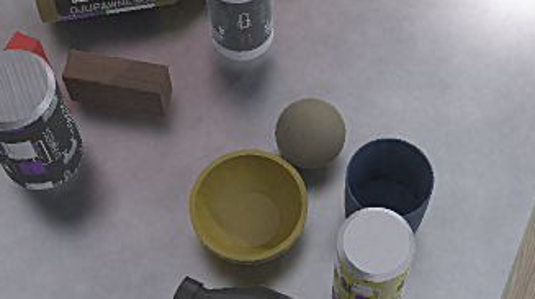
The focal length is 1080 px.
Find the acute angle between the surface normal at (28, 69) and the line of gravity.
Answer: Roughly 0°
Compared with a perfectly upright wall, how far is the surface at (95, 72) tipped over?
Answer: Roughly 89°
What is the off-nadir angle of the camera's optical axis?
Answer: Roughly 24°
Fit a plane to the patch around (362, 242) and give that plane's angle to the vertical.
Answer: Roughly 90°
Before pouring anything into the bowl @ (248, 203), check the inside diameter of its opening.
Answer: Roughly 83 mm
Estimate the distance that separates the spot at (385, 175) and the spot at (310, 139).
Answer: Roughly 74 mm
